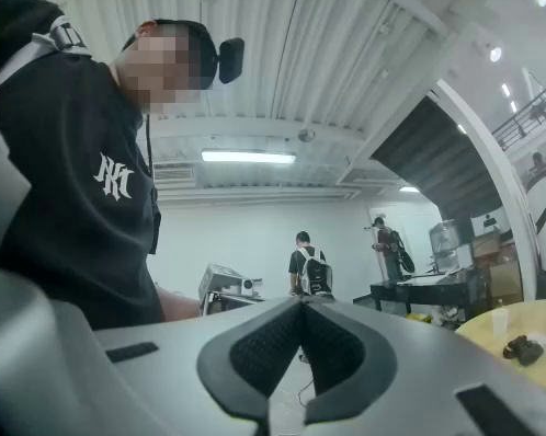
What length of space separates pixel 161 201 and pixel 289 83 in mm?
2939

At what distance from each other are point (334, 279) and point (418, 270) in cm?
249.4

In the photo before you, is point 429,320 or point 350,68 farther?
point 350,68

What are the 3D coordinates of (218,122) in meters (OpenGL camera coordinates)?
(-0.654, 1.091, -1.741)

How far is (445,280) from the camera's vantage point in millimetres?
715

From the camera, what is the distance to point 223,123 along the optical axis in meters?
1.748

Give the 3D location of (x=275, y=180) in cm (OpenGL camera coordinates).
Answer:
(4.4, 73.2, -316.1)

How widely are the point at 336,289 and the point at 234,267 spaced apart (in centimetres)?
190.0

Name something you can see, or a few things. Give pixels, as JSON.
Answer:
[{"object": "white cup", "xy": [500, 320]}]

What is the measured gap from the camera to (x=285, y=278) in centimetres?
280.2

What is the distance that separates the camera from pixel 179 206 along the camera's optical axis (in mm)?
3012

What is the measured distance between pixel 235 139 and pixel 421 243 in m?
4.985

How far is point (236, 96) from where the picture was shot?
1517 mm

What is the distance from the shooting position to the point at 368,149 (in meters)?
2.019

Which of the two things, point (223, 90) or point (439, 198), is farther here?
point (439, 198)

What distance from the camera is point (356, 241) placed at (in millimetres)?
3210

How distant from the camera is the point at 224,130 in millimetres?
1776

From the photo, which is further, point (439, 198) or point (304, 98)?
point (439, 198)
